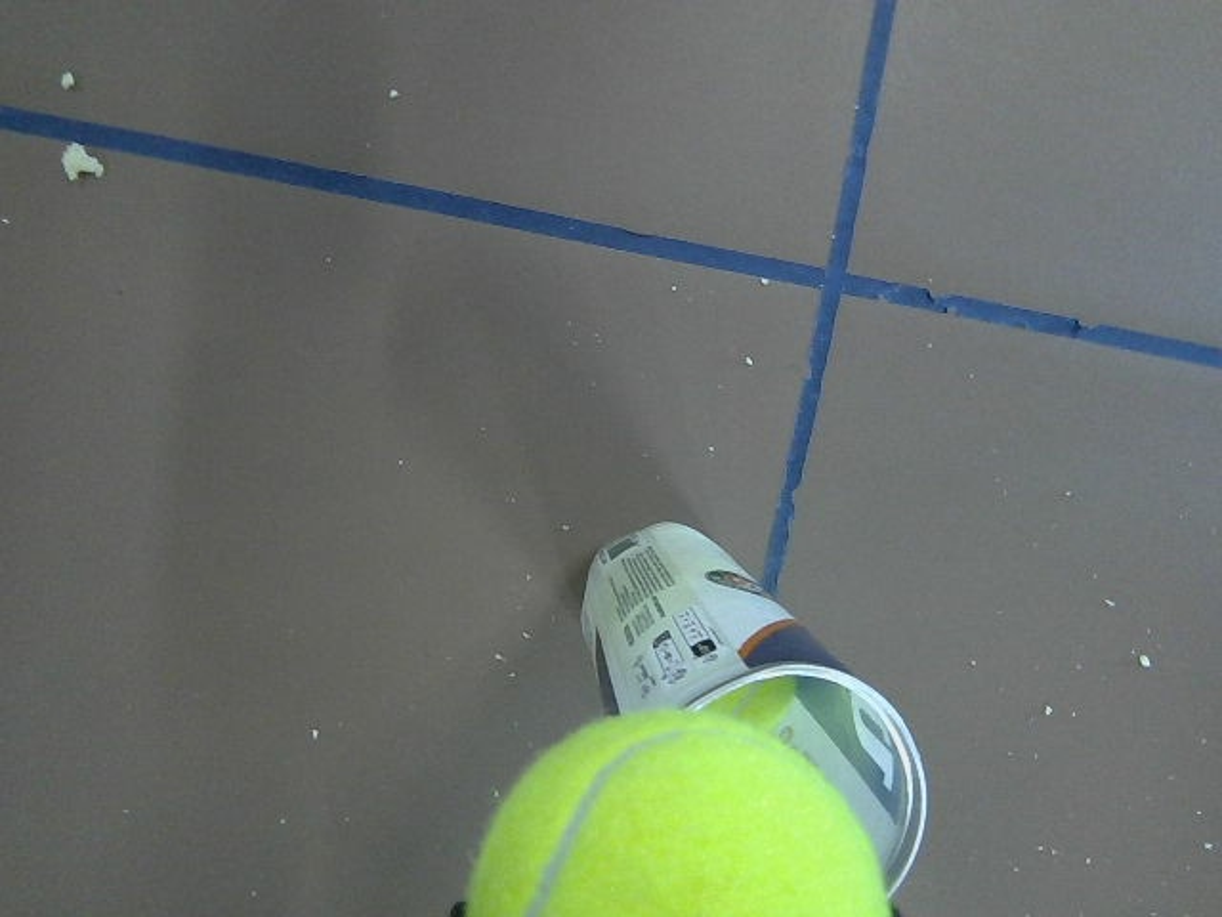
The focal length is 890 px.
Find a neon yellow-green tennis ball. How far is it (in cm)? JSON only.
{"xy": [669, 812], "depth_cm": 15.1}
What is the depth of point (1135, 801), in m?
0.473
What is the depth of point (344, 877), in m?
0.429
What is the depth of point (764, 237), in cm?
41.4
